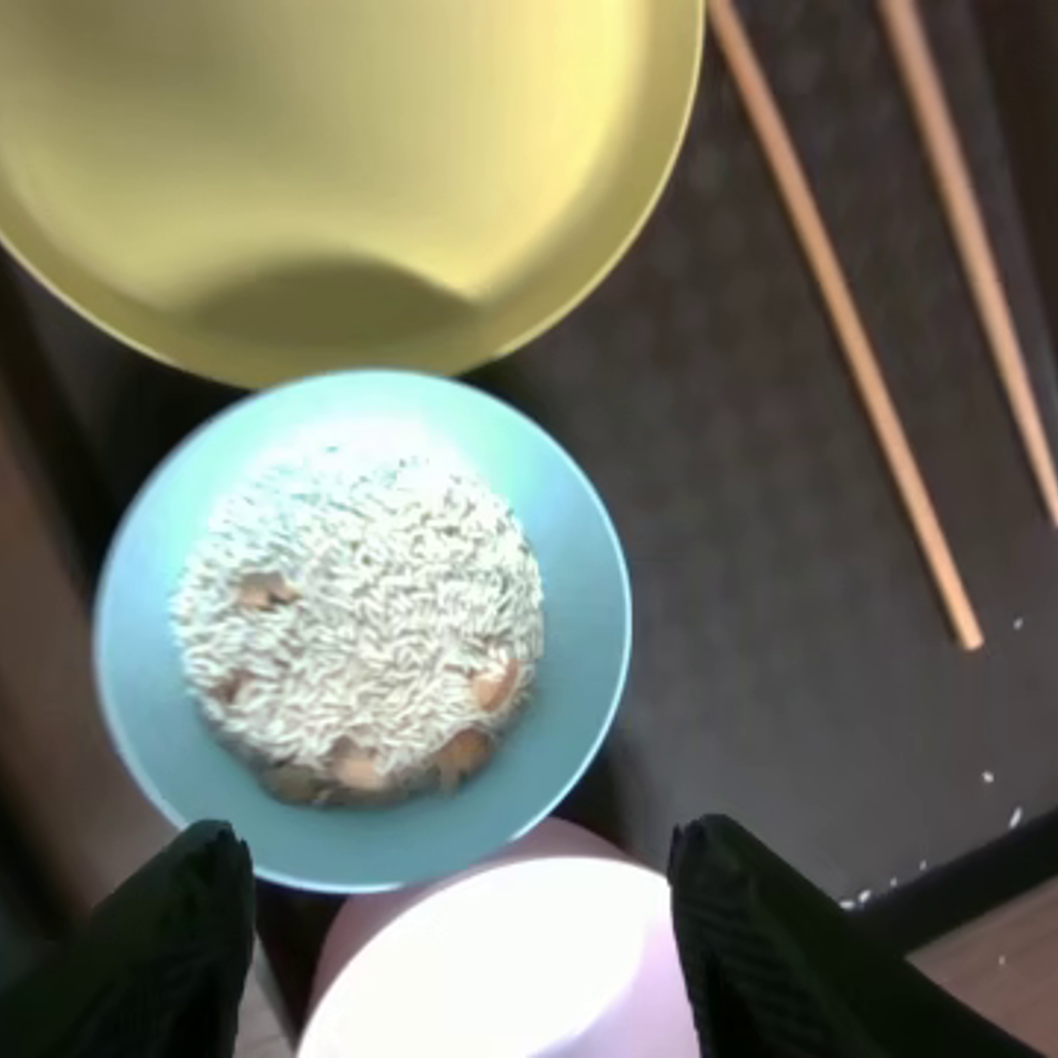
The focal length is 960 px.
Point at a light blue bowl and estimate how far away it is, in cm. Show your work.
Position in the image: (336, 850)
Opposite edges: (103, 695), (625, 565)
Apparent span = sqrt((625 - 103)^2 + (695 - 565)^2) = 538 px
True span: about 12.2 cm
Depth = focal length * true span / apparent span = 960 * 12.2 / 538 = 21.8 cm
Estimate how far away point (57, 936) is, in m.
0.255
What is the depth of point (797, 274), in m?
0.269
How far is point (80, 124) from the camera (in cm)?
22.4
